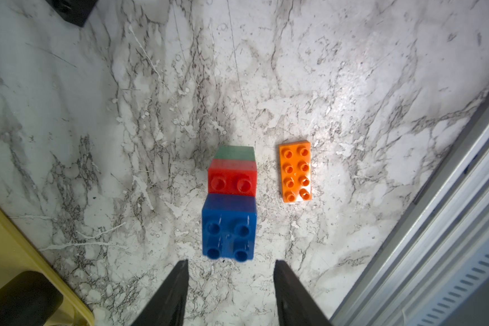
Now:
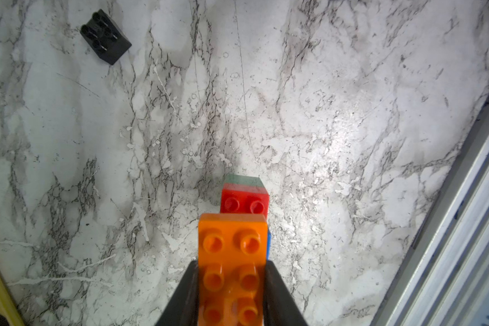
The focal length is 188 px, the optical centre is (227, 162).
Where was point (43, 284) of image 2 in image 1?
[69, 248]
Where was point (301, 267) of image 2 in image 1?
[300, 226]
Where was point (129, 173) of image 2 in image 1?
[124, 148]
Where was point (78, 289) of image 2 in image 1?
[99, 251]
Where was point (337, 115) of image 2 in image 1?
[342, 66]
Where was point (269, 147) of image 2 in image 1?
[265, 110]
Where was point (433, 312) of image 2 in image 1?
[426, 259]
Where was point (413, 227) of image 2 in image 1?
[417, 184]
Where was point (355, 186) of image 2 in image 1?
[358, 146]
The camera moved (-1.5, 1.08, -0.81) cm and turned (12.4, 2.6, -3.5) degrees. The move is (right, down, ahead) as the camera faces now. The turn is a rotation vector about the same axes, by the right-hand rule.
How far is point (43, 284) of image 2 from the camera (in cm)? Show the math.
In image 1: (69, 248)
Lens distortion: small, but non-square pixels can throw off triangulation
Depth ≈ 23.0 cm
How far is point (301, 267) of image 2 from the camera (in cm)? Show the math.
In image 1: (300, 226)
Lens distortion: small, but non-square pixels can throw off triangulation
Depth ≈ 22.3 cm
